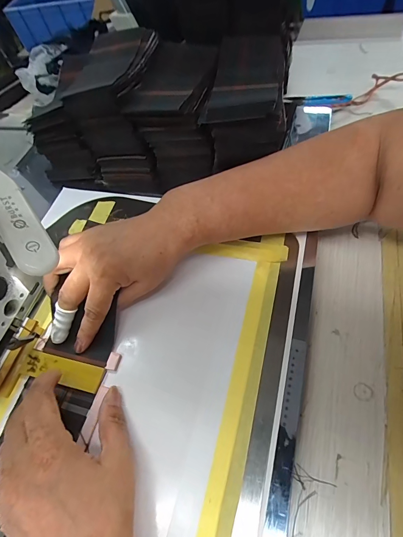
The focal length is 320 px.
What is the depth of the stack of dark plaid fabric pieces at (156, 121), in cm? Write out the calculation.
Endpoints: (32, 111), (286, 126)
Real span: about 33.7 cm
Apparent span = sqrt((286 - 32)^2 + (126 - 111)^2) = 254 px
Distance = focal length * real span / apparent span = 320 * 33.7 / 254 = 42.5 cm
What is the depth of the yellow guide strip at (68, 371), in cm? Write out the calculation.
Endpoints: (24, 360), (101, 381)
Real span: about 7.4 cm
Apparent span = sqrt((101 - 24)^2 + (381 - 360)^2) = 80 px
Distance = focal length * real span / apparent span = 320 * 7.4 / 80 = 29.6 cm
